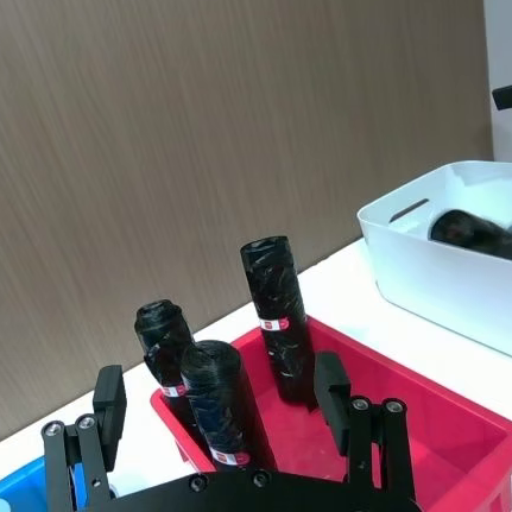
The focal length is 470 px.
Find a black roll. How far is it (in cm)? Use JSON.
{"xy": [215, 378], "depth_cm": 28.7}
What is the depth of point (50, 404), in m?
0.563
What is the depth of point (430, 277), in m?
0.486
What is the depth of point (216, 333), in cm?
62.0
